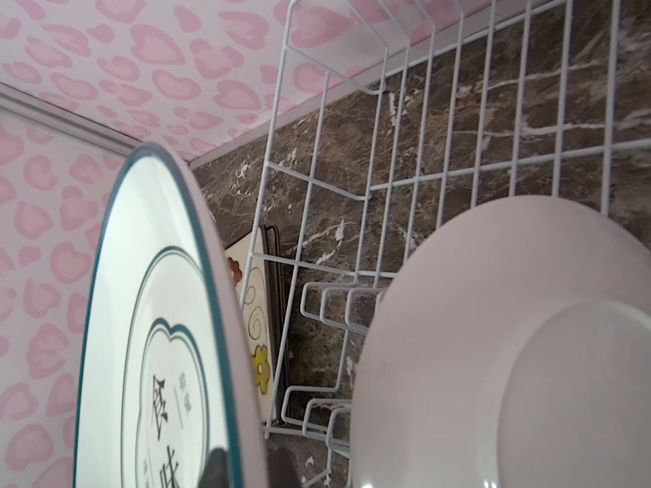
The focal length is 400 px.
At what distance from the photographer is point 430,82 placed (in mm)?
414

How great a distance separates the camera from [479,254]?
18.8 centimetres

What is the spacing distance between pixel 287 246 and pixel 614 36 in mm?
331

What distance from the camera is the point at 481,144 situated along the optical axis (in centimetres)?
36.3

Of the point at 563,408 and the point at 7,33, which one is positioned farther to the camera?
the point at 7,33

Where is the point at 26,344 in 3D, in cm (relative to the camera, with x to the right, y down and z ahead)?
(-51.2, 16.2, 59.9)

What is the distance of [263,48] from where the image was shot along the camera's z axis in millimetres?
473

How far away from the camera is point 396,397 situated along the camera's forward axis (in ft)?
0.546

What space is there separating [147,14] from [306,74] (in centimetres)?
20.2

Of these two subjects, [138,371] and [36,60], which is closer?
[138,371]

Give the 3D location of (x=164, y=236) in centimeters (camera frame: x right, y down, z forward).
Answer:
(-6.2, -0.3, 14.3)

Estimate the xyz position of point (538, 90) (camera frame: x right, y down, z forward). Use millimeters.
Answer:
(156, -109, 345)

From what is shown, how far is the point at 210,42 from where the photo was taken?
0.467 m

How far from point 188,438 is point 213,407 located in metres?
0.030

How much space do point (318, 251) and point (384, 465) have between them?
311mm

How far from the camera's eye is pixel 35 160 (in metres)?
0.620

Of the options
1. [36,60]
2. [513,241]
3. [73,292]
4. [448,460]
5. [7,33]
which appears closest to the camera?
[448,460]

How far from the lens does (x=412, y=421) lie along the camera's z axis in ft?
0.543

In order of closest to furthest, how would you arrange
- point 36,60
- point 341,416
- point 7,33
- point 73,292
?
1. point 341,416
2. point 7,33
3. point 36,60
4. point 73,292

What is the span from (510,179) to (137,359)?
29.7cm

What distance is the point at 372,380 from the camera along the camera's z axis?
0.552ft

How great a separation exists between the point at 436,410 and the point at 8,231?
718 mm
